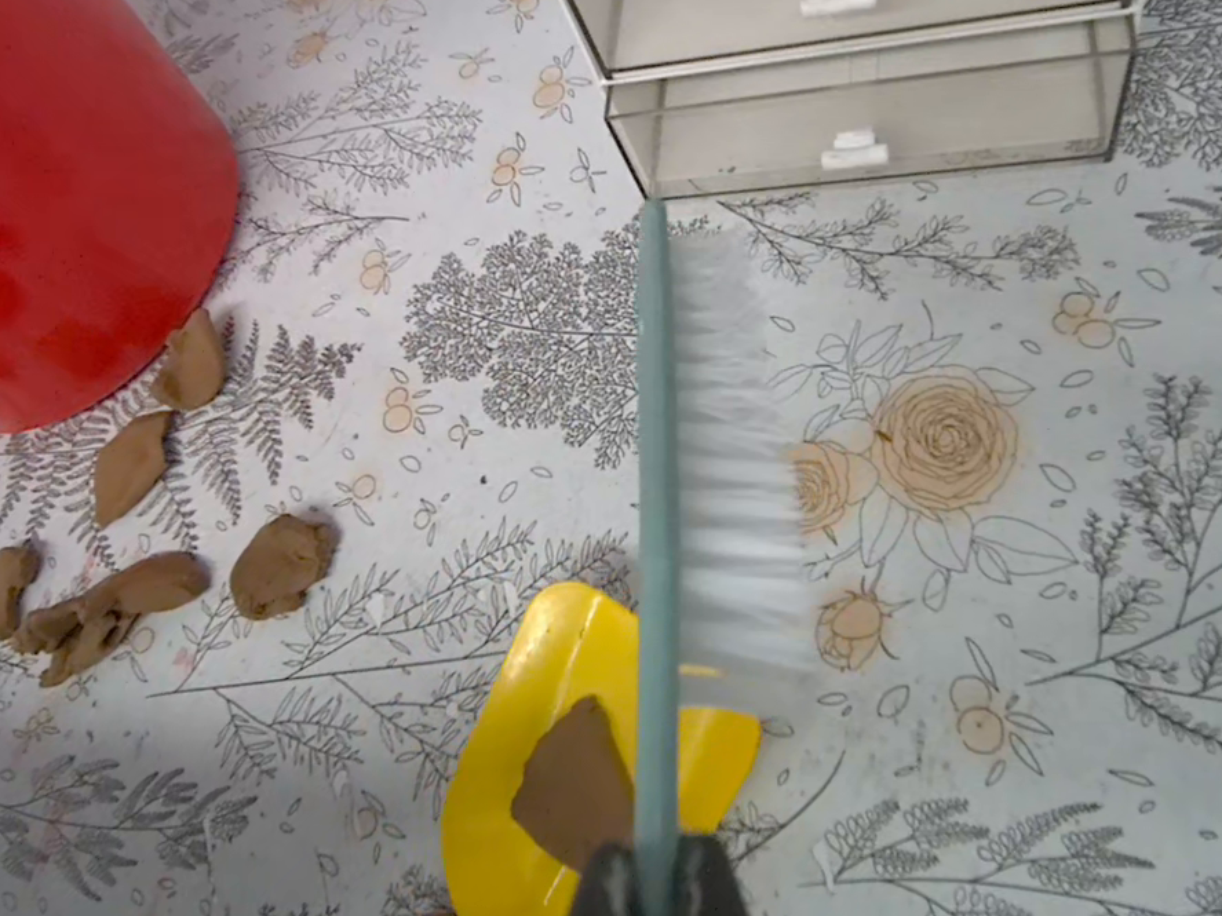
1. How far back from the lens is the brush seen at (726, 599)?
110 mm
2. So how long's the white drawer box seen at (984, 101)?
150 mm
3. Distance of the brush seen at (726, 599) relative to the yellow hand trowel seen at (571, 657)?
148 mm
